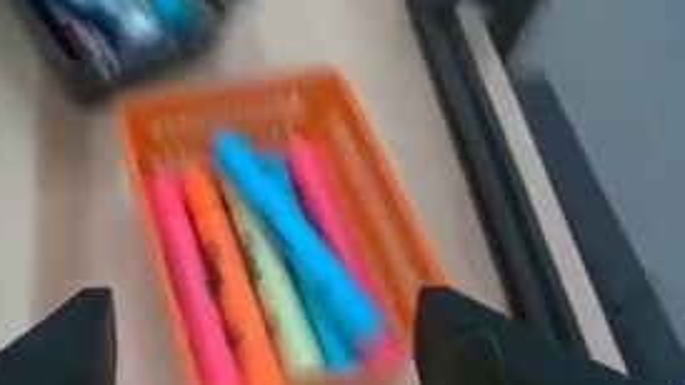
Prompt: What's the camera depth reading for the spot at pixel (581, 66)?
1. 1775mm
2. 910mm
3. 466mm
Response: 1

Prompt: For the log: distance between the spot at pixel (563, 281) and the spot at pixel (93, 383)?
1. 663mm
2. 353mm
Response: 2

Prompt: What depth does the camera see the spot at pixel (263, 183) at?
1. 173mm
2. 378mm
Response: 2

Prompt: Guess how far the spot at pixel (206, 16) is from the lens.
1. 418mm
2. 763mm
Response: 1

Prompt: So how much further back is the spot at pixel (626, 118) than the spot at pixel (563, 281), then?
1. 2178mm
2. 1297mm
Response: 2

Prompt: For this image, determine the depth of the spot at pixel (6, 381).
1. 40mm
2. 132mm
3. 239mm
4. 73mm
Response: 4

